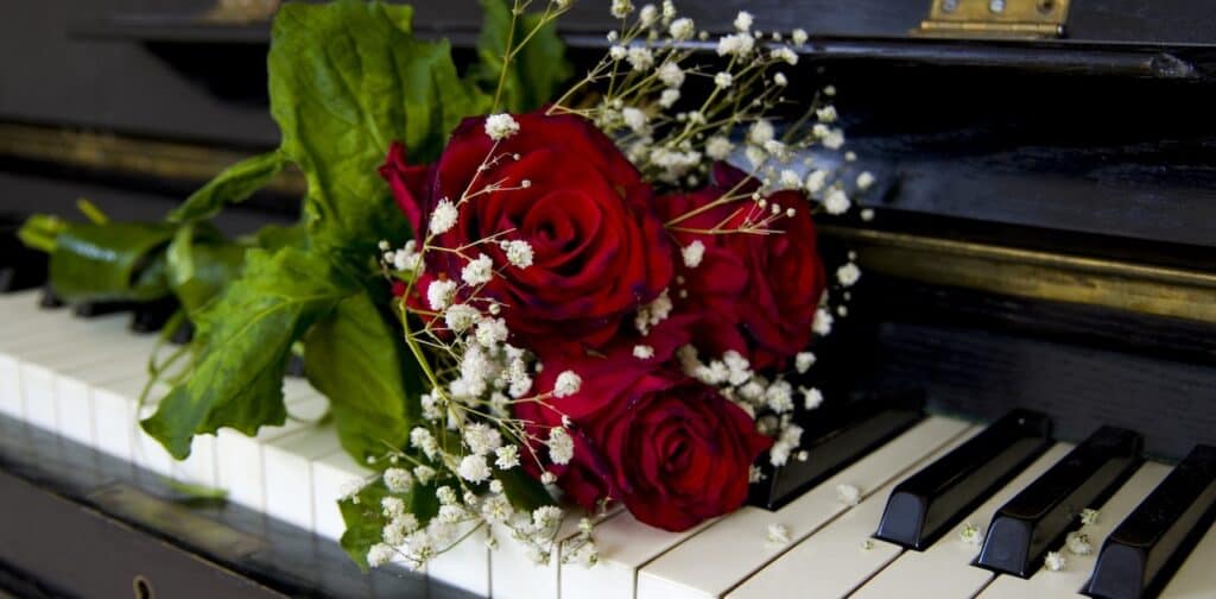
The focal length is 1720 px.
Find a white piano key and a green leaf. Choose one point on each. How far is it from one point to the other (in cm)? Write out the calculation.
White piano key: at (251, 448), depth ≈ 55.8 cm
Green leaf: at (247, 347), depth ≈ 51.7 cm
Gap in the image plane ≈ 3.5 cm
Depth gap = 55.8 − 51.7 = 4.1 cm
Straight-line distance = √(gap in the image plane² + depth gap²) = √(3.5² + 4.1²) = 5.4 cm
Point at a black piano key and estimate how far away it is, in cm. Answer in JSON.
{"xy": [838, 445], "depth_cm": 53.8}
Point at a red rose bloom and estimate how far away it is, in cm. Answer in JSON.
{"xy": [555, 221], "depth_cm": 47.2}
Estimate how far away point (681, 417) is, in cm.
48.1
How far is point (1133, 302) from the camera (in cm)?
53.4
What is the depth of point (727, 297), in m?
0.504
